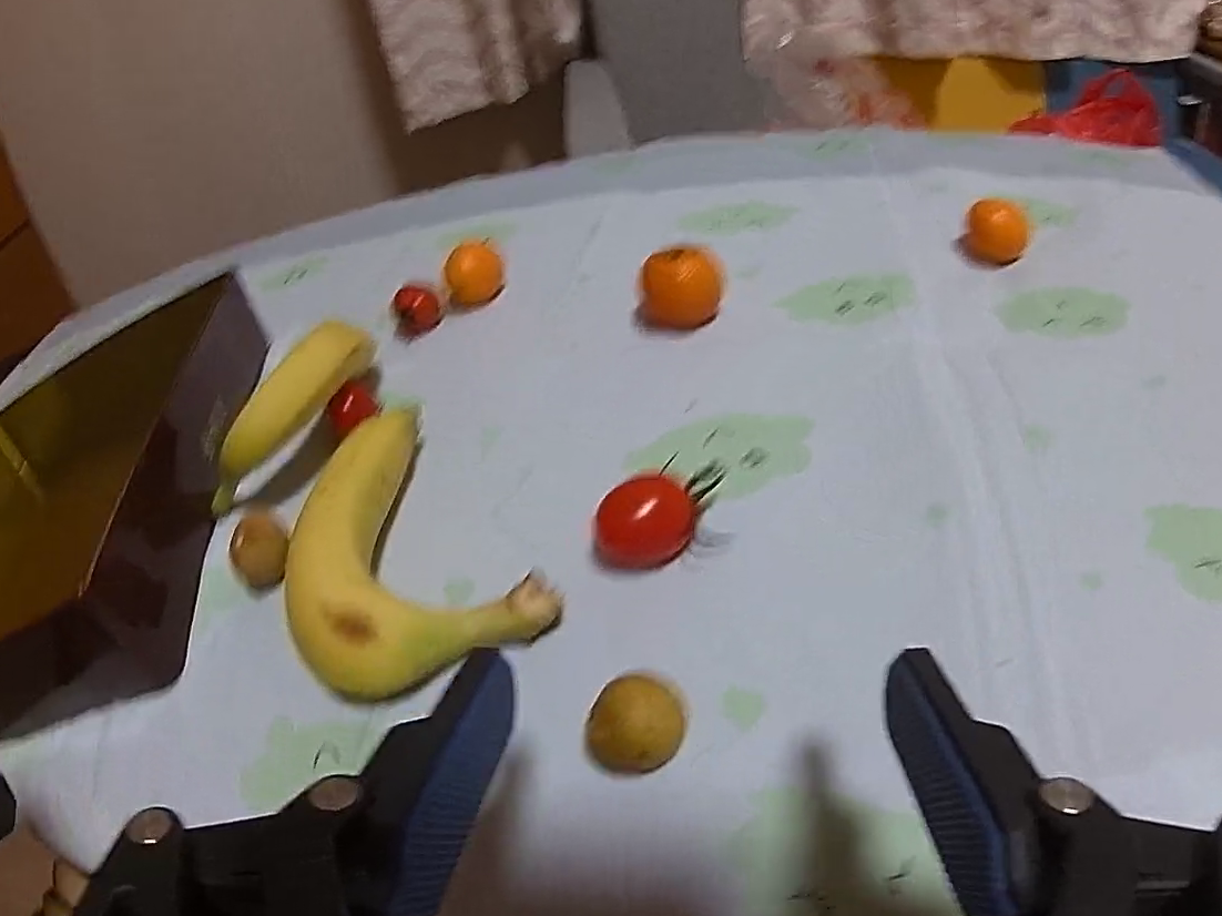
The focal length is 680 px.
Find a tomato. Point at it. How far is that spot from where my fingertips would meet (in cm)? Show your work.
Where the fingertips would meet: at (701, 661), depth ≈ 12.9 cm
Tomato: at (643, 518), depth ≈ 20.0 cm
Ahead = object depth - fingertip depth = 20.0 - 12.9 = 7.1 cm
Right of the fingertips ≈ -1.7 cm
Down from the fingertips ≈ -2.3 cm
Straight-line distance = √(ahead² + right² + down²) = √(7.1² + (-1.7)² + (-2.3)²) = 7.7 cm
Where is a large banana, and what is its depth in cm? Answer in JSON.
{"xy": [358, 577], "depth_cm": 18.8}
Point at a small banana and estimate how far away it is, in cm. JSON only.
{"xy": [297, 388], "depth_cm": 24.1}
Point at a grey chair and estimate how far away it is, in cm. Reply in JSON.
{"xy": [658, 33], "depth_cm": 89.8}
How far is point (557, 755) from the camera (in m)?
0.170
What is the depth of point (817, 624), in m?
0.190
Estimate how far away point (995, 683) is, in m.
0.167
